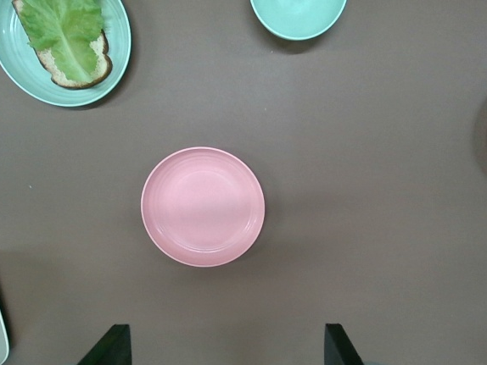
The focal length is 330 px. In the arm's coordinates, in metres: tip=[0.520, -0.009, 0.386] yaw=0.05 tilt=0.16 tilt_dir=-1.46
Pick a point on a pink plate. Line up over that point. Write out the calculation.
Pink plate: at (202, 198)
Spot straight below the gripper: (240, 186)
Error right in the picture ≈ -0.064 m
Error up in the picture ≈ -0.020 m
Picture right, in the arm's axes = (cos(yaw), sin(yaw)) = (cos(0.05), sin(0.05)) = (0.999, 0.050)
Picture up, in the arm's axes = (-sin(yaw), cos(yaw)) = (-0.050, 0.999)
Move = error right × picture right + error up × picture up = -0.064 × (0.999, 0.050) + (-0.020) × (-0.050, 0.999) = (-0.063, -0.023) m
New position = tip + move = (0.520, -0.009) + (-0.063, -0.023) = (0.457, -0.032) m
Length of the move = √((-0.063)² + (-0.023)²) = 0.067 m
Already lined up (within 0.02 m)? 0.067 ≥ 0.02, so no
